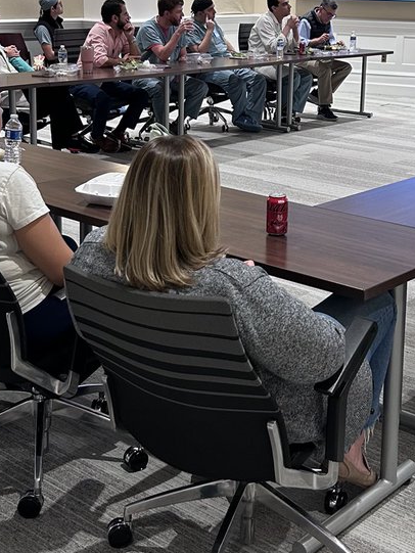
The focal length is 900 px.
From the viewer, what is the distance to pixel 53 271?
2.57 metres

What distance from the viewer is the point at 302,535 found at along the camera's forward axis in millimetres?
2545

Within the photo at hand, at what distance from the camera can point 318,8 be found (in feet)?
31.0

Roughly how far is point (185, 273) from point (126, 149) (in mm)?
5908

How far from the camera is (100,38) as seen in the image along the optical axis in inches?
297

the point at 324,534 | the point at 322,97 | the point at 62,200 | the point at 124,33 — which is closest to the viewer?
the point at 324,534

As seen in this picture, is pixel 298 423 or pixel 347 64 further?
pixel 347 64

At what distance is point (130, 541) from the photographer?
2505 mm

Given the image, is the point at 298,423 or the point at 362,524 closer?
the point at 298,423

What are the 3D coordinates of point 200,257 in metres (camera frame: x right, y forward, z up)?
(-0.01, 1.92, 0.04)

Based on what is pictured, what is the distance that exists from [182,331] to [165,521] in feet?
3.19

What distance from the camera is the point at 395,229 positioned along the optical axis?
290cm

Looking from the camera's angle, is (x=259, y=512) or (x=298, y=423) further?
(x=259, y=512)

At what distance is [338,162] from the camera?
7173 mm

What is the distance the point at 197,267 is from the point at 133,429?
1.66 feet

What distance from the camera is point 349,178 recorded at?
658cm

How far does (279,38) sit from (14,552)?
7.19m

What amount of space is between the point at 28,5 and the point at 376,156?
16.0 feet

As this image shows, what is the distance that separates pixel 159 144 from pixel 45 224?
70 centimetres

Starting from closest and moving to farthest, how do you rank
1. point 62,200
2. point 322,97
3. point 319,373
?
1. point 319,373
2. point 62,200
3. point 322,97

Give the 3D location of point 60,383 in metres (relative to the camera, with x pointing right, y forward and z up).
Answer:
(-0.40, 2.56, -0.29)

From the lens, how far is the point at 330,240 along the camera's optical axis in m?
2.76

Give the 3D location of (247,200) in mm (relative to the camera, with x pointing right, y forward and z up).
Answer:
(149, 3282, 279)
